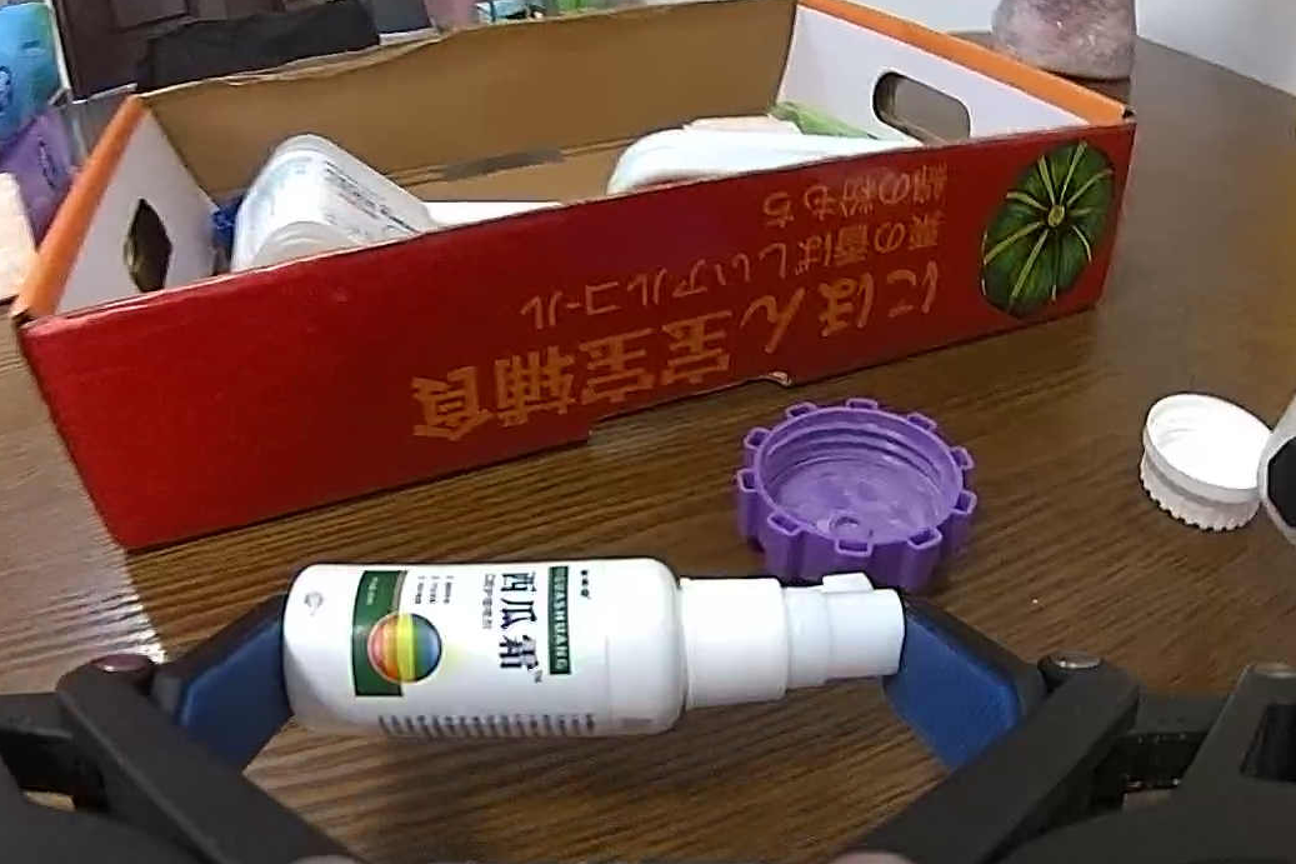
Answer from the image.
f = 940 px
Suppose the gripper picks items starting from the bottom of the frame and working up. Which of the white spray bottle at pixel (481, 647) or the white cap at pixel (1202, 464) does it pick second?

The white cap.

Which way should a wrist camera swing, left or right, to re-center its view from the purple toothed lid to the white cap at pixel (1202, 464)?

Right.

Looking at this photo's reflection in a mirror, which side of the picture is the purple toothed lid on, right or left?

Left.

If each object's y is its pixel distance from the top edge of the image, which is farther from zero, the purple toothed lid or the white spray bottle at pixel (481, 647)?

The white spray bottle.

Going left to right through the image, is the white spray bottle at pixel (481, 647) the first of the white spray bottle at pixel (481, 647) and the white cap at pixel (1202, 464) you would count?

Yes.

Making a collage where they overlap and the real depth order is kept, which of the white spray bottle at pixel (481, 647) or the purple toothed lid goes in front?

The white spray bottle.

